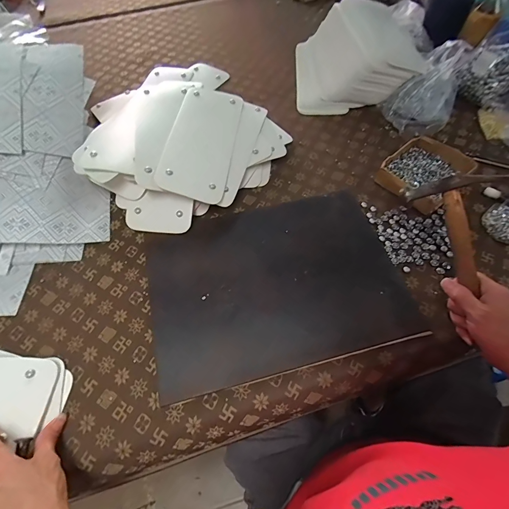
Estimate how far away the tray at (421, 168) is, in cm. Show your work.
Opposite edges: (382, 162), (442, 202)
Real span ≈ 14.1 cm
Apparent span = sqrt((442 - 382)^2 + (202 - 162)^2) = 72 px
Focal length ≈ 310 px
Depth = focal length * real span / apparent span = 310 * 14.1 / 72 = 60.7 cm
